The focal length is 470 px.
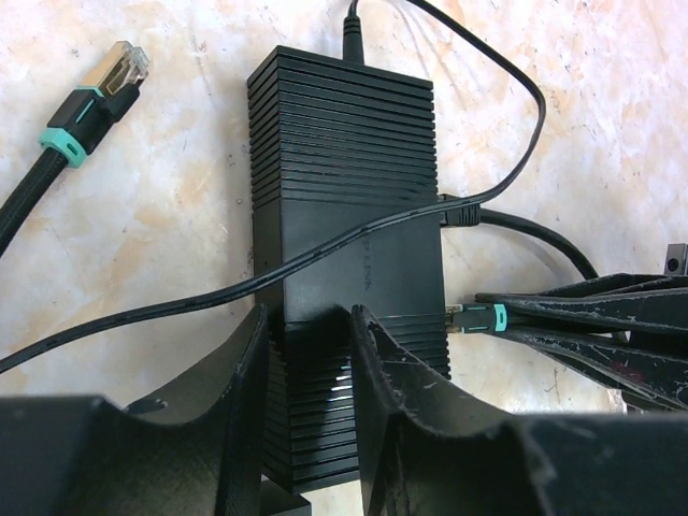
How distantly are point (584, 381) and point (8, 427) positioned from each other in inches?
10.78

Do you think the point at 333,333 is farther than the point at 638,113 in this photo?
No

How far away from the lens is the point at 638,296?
0.176 metres

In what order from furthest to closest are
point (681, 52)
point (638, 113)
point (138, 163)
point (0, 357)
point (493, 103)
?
point (681, 52) > point (638, 113) > point (493, 103) > point (138, 163) > point (0, 357)

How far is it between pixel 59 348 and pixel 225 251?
5.9 centimetres

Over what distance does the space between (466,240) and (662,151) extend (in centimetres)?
19.8

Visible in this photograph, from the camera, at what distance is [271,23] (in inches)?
7.01

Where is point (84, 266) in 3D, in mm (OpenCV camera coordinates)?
(-79, 2, 135)

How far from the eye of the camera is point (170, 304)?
5.17 inches

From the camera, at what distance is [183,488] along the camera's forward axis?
5.4 cm

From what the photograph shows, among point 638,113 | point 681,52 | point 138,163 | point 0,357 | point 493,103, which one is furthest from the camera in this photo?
point 681,52

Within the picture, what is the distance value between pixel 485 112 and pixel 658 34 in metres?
0.200

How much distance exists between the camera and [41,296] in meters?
0.129

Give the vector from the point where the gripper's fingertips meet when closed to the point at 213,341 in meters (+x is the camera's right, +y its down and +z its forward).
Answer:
(-0.034, 0.009, 0.005)

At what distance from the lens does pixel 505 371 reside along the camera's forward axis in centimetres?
22.4

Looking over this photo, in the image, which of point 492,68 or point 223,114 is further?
point 492,68

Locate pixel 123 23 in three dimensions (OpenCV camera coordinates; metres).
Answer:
(-0.074, -0.078, 0.149)

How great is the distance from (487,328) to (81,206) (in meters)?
0.155

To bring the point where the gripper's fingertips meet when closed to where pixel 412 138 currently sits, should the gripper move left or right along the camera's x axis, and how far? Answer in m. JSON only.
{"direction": "right", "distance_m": 0.035}

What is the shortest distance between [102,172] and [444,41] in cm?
17.0

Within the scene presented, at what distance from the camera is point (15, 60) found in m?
0.131

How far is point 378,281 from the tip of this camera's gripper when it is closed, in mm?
26

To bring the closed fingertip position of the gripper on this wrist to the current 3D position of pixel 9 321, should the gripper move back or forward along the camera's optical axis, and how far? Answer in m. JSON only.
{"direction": "back", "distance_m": 0.025}

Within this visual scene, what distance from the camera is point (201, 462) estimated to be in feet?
0.178

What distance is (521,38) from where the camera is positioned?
25.8cm

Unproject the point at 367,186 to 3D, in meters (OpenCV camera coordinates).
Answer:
(0.008, -0.025, 0.160)
